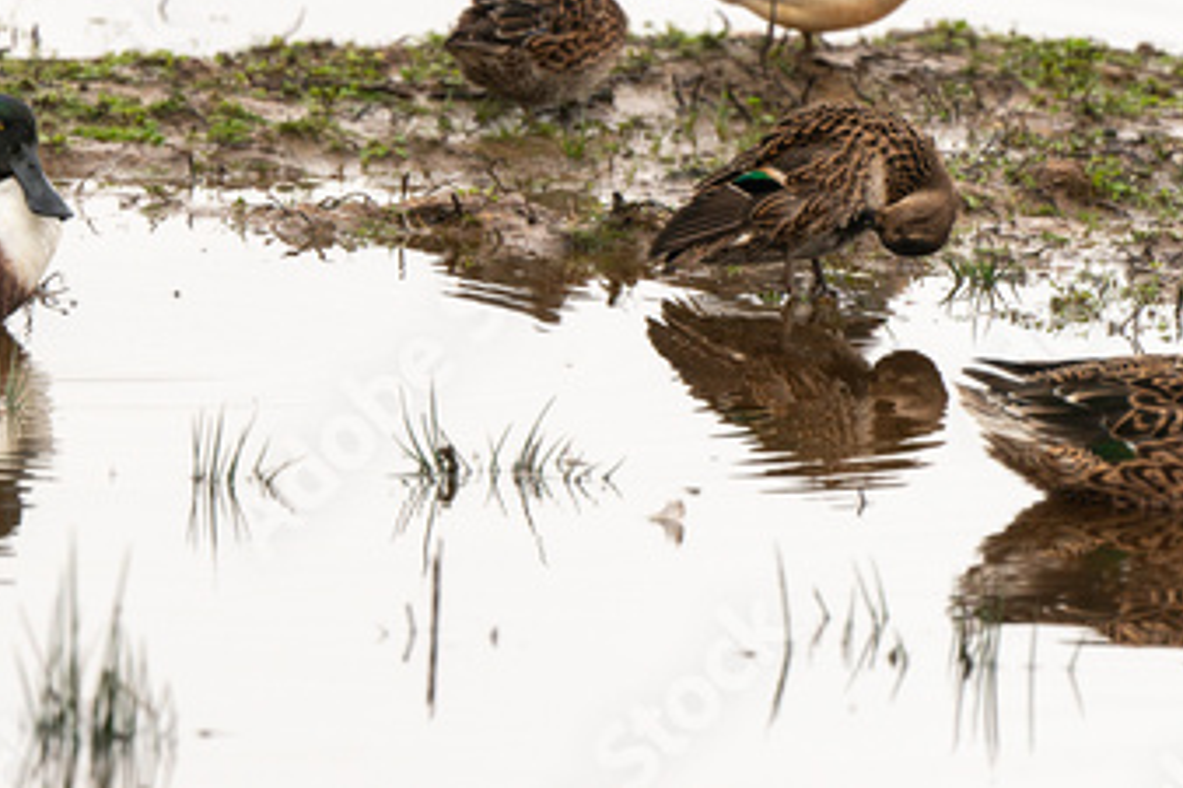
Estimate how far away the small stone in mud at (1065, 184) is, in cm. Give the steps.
Endpoints: (1036, 173), (1095, 189)
Actual size ≈ 24.5 cm
Size in pixels = sqrt((1095 - 1036)^2 + (189 - 173)^2) = 61 px
Focal length ≈ 5040 px
Depth = focal length * actual size / size in pixels = 5040 * 24.5 / 61 = 2024.3 cm
